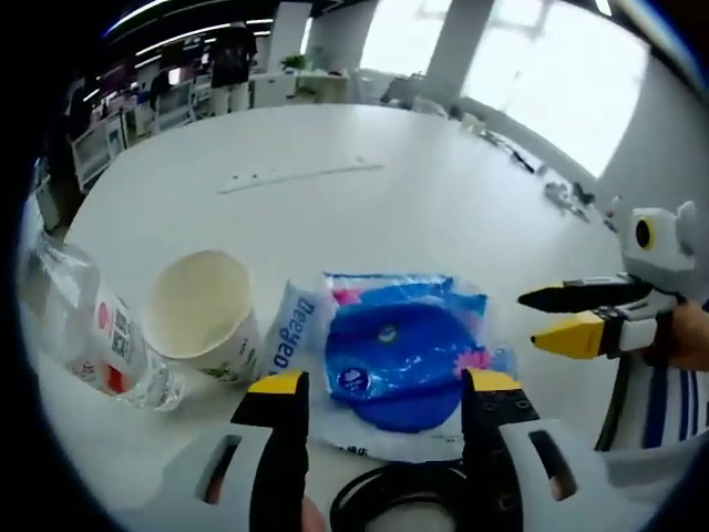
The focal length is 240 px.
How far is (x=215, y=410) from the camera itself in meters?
0.12

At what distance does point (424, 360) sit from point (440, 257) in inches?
5.82

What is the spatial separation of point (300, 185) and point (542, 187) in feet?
2.82

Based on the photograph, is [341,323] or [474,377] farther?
[341,323]

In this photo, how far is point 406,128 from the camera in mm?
678

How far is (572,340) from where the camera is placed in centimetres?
9.9

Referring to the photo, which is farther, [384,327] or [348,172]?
[348,172]

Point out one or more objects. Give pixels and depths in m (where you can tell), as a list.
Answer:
- cream paper cup [205,316]: 0.131 m
- clear water bottle [94,349]
- white counter [366,211]: 0.308 m
- coiled black cable [398,500]

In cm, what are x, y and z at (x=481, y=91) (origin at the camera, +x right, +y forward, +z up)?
(114.5, 181.1, 199.5)

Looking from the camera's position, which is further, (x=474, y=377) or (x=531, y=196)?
(x=531, y=196)

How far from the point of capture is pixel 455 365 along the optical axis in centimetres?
16.7

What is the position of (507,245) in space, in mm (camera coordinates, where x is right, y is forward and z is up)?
(214, 341, 46)

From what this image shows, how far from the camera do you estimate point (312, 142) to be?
17.28 inches

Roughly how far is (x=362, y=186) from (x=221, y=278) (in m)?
0.28

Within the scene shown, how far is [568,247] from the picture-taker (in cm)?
42.5

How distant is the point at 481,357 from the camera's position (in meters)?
0.17

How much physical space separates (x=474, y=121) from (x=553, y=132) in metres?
1.34

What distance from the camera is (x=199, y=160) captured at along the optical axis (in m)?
0.33
